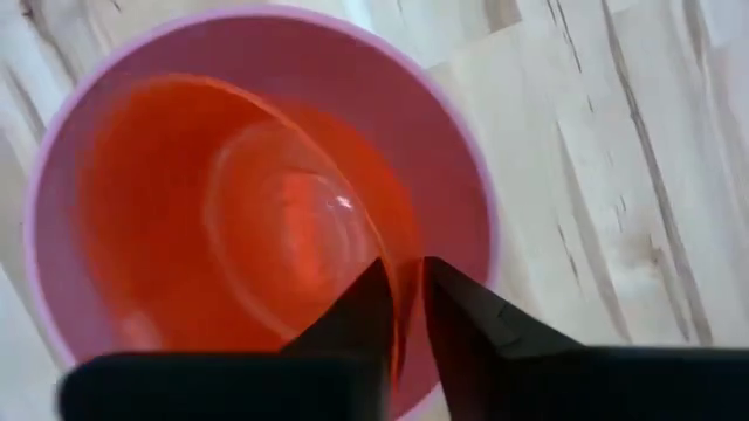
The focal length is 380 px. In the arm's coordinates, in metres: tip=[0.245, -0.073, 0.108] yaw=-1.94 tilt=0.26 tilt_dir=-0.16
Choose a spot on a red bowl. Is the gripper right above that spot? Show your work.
Red bowl: pixel (246, 222)
Spot straight below the gripper: (403, 220)
Offset right in the picture ≈ -0.066 m
Offset up in the picture ≈ 0.009 m
Picture right, in the arm's axes = (cos(yaw), sin(yaw)) = (cos(-1.94), sin(-1.94)) = (-0.361, -0.933)
Picture up, in the arm's axes = (-sin(yaw), cos(yaw)) = (0.933, -0.361)
Move = offset right × picture right + offset up × picture up = -0.066 × (-0.361, -0.933) + 0.009 × (0.933, -0.361) = (0.032, 0.058) m
Goal = tip + move = (0.245, -0.073) + (0.032, 0.058) = (0.277, -0.015) m
Length of the move = √(0.032² + 0.058²) = 0.066 m
Lined up (within 0.02 m)? 0.066 ≥ 0.02, so no
